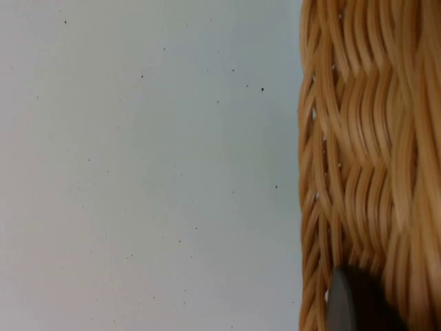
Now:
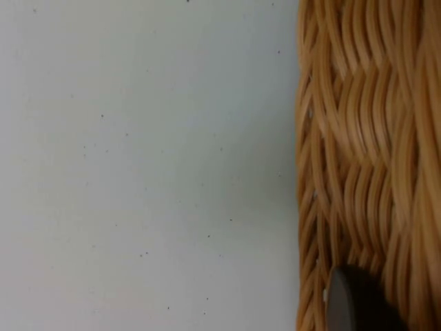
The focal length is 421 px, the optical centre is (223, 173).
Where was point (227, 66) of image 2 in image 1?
[178, 120]
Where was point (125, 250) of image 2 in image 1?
[117, 256]
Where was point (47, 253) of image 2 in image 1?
[62, 260]
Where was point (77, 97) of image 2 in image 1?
[74, 153]
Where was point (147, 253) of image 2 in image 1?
[133, 258]
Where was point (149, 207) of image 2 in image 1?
[131, 224]
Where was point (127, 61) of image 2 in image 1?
[106, 125]
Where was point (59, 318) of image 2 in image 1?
[74, 307]
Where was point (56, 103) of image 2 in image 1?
[61, 158]
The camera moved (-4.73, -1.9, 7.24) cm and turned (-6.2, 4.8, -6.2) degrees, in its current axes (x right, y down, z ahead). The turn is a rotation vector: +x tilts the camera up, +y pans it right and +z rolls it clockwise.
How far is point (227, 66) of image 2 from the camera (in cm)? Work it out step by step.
In image 1: (178, 120)
Lens distortion: small
Corrected for the turn = (178, 120) rotated by (6.2, -4.8, 6.2) degrees = (149, 65)
Parallax in x = 149 - 227 = -78 px
Pixels from centre = 149 - 223 = -74 px
Depth = (focal length * move right - pixels from centre * move ahead) / parallax = (421 * (-4.73) - (-74) * 7.24) / (-78) = (-1991.33 - (-535.76)) / (-78) = -1455.57 / (-78) = 18.7 cm
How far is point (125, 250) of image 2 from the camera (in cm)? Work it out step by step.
In image 1: (117, 256)
Lens distortion: small
Corrected for the turn = (117, 256) rotated by (6.2, -4.8, 6.2) degrees = (74, 197)
Parallax in y = 197 - 250 = -53 px
Pixels from centre = 197 - 173 = 24 px
Depth = (focal length * move down - pixels from centre * move ahead) / parallax = (421 * (-1.9) - 24 * 7.24) / (-53) = (-799.9 - 173.76) / (-53) = -973.66 / (-53) = 18.4 cm
